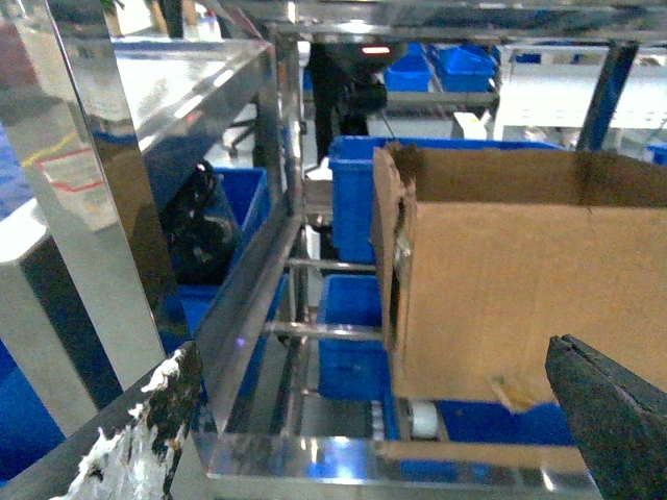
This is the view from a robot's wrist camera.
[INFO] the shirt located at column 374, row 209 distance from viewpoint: not in frame
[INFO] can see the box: true
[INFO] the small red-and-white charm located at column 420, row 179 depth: small red-and-white charm not found
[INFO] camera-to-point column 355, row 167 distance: 66.8 cm
